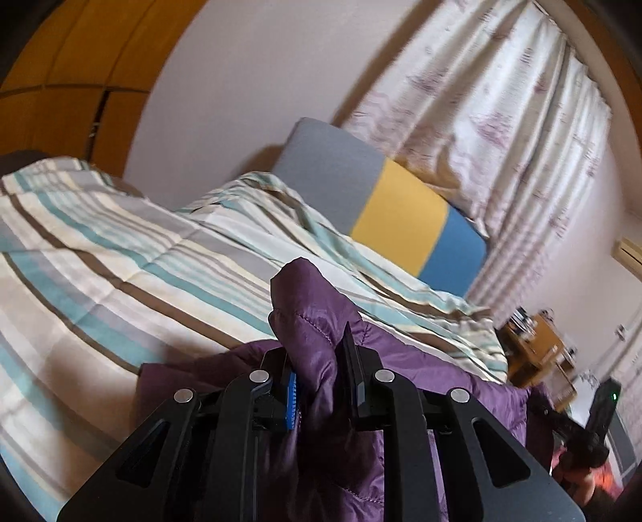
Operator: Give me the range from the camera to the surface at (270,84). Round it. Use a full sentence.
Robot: Along the camera's viewing axis, the surface at (270,84) is 38 inches out.
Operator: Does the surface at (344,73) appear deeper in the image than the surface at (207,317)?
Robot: Yes
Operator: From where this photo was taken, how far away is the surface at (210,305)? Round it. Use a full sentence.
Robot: Seen from the camera, the surface at (210,305) lies at a depth of 11 inches.
